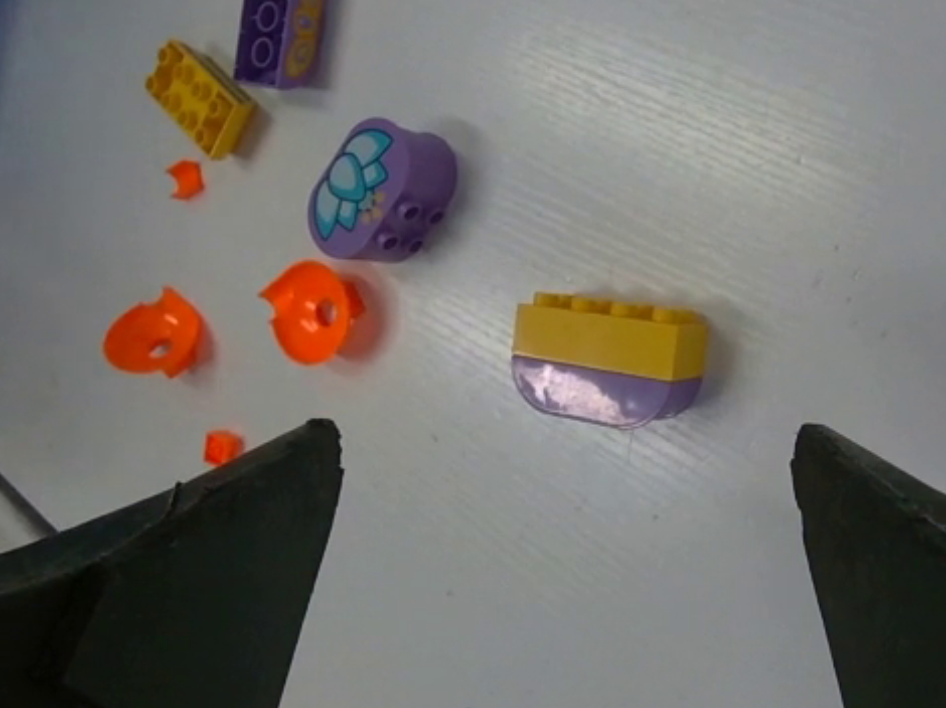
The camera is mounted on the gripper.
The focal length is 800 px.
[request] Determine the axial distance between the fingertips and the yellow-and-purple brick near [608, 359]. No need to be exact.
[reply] ~4 inches.
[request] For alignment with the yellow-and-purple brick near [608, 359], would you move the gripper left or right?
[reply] Right.
